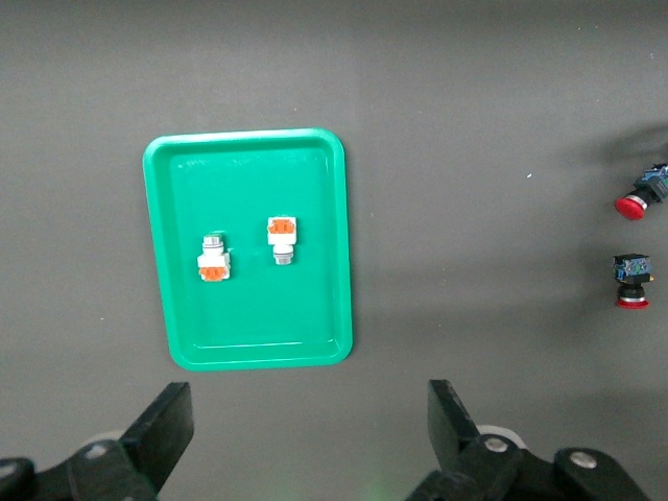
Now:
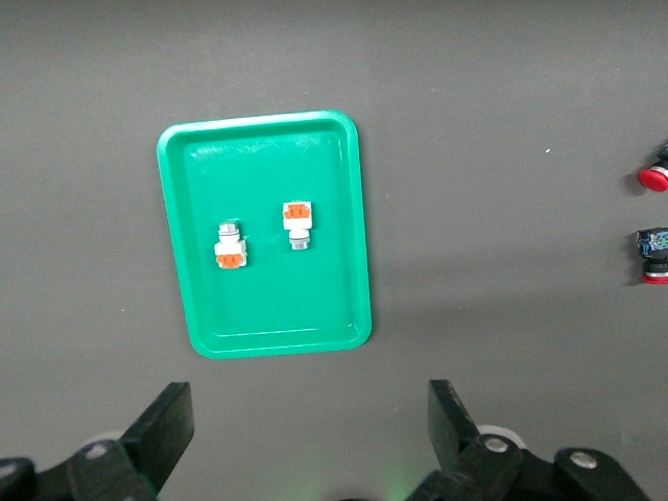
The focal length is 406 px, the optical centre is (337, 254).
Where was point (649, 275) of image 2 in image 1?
[624, 299]
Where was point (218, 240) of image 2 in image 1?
[202, 252]
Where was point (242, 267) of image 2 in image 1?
[225, 280]
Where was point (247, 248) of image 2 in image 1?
[231, 261]
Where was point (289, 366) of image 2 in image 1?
[269, 380]
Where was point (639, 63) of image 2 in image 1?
[617, 95]
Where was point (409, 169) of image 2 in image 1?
[394, 188]
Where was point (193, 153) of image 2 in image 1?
[180, 165]
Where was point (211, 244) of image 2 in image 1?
[194, 256]
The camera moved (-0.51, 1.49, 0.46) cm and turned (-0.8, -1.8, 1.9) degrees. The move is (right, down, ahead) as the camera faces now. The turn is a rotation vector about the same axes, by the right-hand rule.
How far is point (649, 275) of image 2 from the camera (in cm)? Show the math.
Match in image 1: (624, 299)
Lens distortion: small
With the camera's turn undone = (624, 299) rotated by (0.8, 1.8, -1.9) degrees = (644, 284)
Shift in y = 284 - 275 = 9 px, too small to triangulate
Depth ≈ 56.6 cm
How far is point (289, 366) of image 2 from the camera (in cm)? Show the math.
Match in image 1: (269, 380)
Lens distortion: small
With the camera's turn undone = (269, 380) rotated by (0.8, 1.8, -1.9) degrees = (286, 375)
Shift in y = 375 - 366 = 9 px, too small to triangulate
Depth ≈ 62.5 cm
